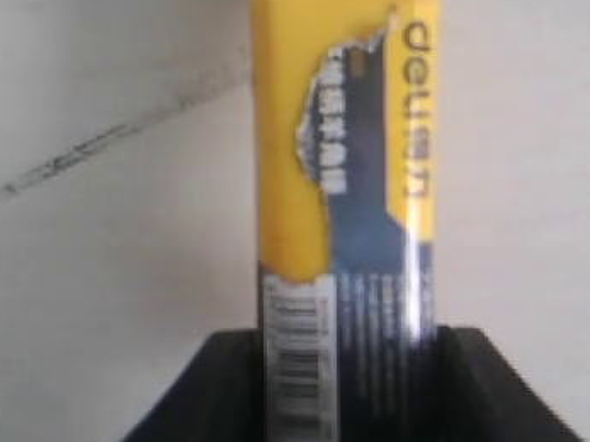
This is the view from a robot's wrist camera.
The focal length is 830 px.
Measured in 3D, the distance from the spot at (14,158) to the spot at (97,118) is 1.5cm.
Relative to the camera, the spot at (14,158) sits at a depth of 13.5cm.
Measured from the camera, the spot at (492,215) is 13.4cm away.
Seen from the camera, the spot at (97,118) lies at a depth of 13.3cm.
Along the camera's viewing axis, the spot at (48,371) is 14.6cm out.
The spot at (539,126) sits 13.0cm from the camera.
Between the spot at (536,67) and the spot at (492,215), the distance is 2.5cm.
